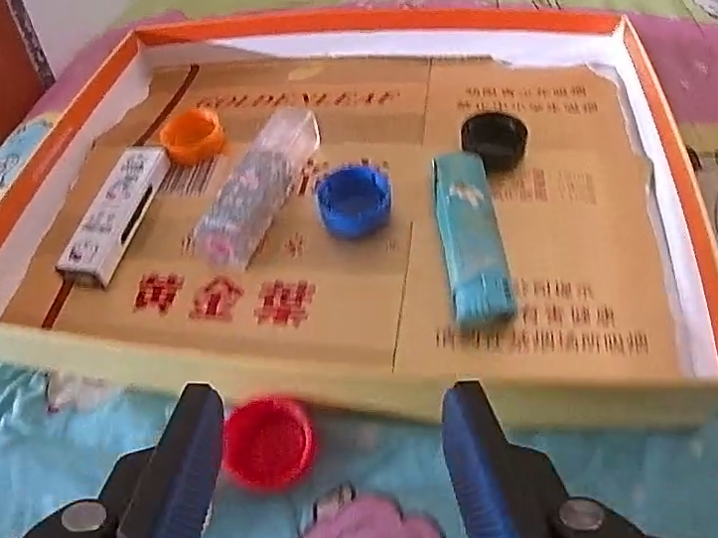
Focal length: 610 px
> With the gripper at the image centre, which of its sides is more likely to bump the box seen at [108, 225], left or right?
Left
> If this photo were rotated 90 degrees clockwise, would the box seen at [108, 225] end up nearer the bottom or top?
Top
